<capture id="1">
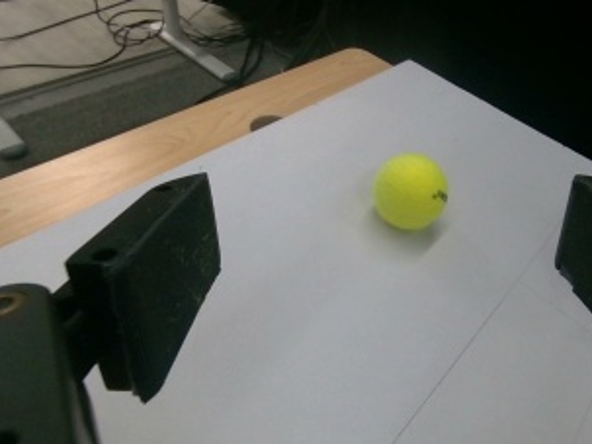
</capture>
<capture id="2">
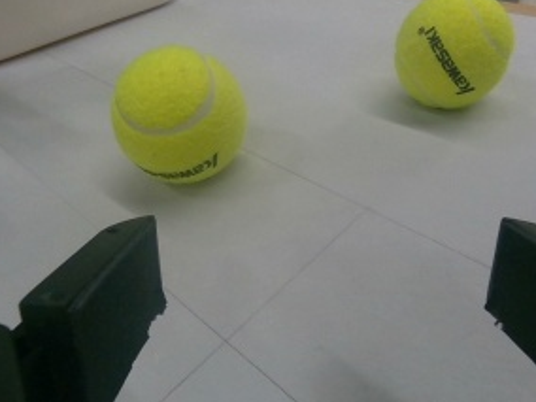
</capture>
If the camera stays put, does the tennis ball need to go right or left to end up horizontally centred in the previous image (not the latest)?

left

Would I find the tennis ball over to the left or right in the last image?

left

